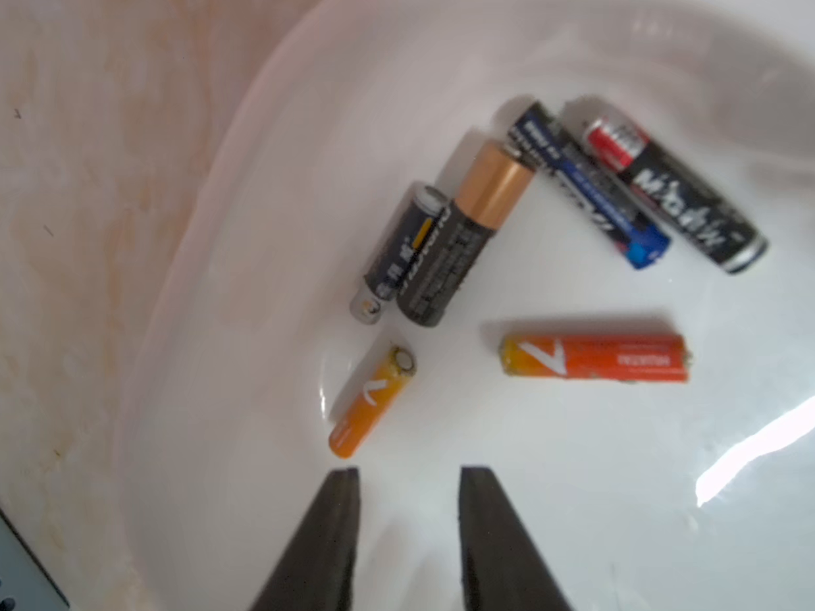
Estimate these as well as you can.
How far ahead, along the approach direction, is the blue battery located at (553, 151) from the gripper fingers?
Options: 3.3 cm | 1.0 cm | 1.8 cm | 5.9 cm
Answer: 3.3 cm
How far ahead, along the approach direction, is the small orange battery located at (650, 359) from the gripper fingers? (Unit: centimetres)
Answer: 1.7 cm
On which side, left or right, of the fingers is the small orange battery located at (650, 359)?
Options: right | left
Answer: right
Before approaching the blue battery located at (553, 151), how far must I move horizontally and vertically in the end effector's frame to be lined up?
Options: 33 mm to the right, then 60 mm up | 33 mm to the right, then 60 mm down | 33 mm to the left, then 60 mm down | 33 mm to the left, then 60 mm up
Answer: 33 mm to the right, then 60 mm up
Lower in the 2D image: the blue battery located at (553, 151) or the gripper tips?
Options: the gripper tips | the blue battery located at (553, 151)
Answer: the gripper tips
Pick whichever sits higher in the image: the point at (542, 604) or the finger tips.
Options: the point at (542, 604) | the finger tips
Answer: the finger tips
